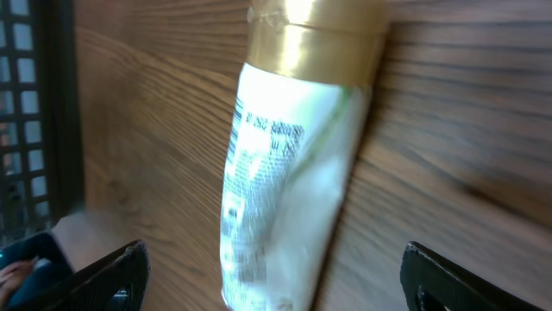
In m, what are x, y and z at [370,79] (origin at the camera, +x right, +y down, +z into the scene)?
(0.040, -0.031, 0.117)

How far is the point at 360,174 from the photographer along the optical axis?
0.466 ft

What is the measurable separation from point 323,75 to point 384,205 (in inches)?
2.93

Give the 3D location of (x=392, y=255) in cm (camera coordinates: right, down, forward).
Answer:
(5.9, 5.0, 13.7)

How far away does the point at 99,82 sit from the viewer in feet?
1.077

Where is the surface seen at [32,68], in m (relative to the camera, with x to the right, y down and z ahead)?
(-0.285, -0.101, 0.327)

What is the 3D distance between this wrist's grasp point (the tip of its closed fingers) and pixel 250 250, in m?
0.036

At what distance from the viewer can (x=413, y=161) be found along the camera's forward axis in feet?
0.412

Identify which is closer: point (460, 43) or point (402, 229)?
point (460, 43)

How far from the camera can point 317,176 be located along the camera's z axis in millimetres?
123

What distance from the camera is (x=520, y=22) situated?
0.098 meters

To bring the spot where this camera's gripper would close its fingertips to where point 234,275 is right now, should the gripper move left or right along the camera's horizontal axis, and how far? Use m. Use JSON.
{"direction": "left", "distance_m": 0.019}

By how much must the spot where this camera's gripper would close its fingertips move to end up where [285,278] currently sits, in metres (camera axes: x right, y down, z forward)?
(0.007, 0.028, 0.047)

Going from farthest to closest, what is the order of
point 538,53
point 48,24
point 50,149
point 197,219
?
1. point 50,149
2. point 48,24
3. point 197,219
4. point 538,53

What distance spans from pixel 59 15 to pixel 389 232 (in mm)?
431

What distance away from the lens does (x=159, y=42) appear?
0.786 ft

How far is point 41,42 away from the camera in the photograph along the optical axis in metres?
0.330

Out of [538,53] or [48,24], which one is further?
[48,24]

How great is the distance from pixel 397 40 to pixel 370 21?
31 mm

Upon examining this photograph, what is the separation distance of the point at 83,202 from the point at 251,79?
0.433m

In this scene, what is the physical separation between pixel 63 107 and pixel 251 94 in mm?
378

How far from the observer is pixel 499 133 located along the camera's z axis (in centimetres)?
10.5

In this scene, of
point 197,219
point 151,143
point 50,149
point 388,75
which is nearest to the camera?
point 388,75

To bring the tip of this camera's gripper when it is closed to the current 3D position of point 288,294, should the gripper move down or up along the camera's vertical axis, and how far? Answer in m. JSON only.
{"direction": "down", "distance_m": 0.038}

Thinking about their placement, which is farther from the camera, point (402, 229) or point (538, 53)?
point (402, 229)

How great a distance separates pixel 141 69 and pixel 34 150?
211mm

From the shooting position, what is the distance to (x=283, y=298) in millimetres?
145
